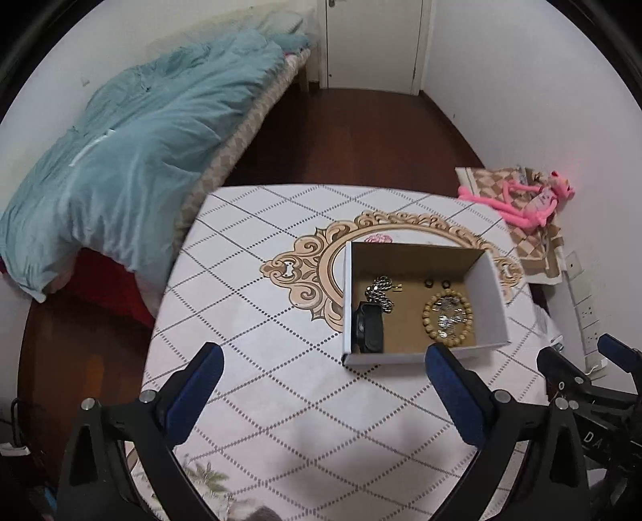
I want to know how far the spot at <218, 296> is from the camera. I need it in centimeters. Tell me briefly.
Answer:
30.8 cm.
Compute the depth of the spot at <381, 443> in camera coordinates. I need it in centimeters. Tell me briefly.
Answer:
21.5 cm or so.
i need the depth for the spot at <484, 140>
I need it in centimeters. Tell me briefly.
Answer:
Roughly 100.1 cm.
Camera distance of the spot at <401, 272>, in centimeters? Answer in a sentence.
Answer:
It's about 30.2 cm away.
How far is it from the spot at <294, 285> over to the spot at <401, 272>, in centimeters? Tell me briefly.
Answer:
Roughly 13.8 cm.
